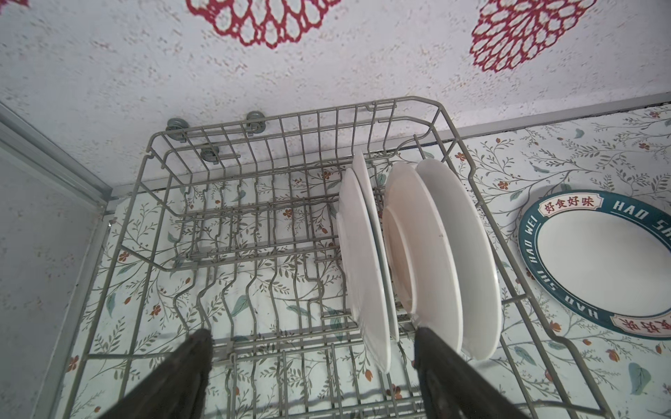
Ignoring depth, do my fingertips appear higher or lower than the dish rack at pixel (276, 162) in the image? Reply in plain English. The fingertips are lower in the image.
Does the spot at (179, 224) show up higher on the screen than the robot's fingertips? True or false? True.
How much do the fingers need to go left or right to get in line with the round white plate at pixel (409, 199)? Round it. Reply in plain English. Roughly 8 cm right for the round white plate at pixel (409, 199).
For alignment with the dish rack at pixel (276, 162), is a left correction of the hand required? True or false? true
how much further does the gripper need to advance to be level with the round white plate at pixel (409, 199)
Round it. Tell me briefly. 11 cm ahead.
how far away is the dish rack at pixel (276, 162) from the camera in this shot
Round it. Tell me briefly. Close to 43 cm.
